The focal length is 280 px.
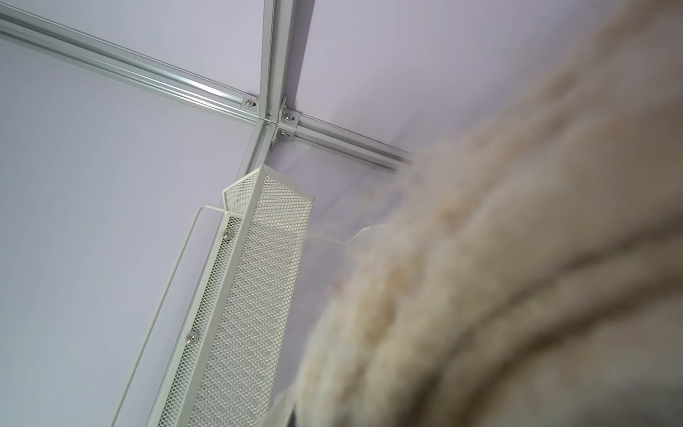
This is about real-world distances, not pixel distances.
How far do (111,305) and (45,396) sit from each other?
8.8 centimetres

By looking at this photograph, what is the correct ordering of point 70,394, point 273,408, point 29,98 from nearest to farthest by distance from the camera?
point 273,408, point 70,394, point 29,98

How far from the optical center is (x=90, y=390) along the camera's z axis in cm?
30.0

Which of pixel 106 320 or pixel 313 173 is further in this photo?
pixel 313 173

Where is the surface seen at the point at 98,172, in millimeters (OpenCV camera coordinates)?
(-318, -51, 367)

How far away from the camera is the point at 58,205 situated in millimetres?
344

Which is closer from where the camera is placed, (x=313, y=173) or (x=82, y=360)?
(x=82, y=360)

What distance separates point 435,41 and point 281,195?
0.236 meters

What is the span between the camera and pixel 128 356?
1.040ft

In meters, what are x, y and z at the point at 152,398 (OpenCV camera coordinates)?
(-0.200, 0.182, 0.307)

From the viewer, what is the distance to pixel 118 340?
12.56 inches

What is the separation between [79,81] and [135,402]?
16.15 inches

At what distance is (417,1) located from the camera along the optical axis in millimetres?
273

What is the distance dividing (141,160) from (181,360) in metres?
0.250

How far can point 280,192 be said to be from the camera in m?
0.267

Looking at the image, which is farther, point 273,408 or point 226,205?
point 226,205

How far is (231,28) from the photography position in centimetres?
34.0

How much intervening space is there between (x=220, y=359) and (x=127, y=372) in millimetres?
184

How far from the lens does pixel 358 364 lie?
0.270 ft

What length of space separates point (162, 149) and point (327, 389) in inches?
16.92

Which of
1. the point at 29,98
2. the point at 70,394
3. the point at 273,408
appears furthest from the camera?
the point at 29,98

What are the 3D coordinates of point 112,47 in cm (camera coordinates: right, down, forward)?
(-33.1, -22.6, 39.5)

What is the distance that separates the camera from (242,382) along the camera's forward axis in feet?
0.734
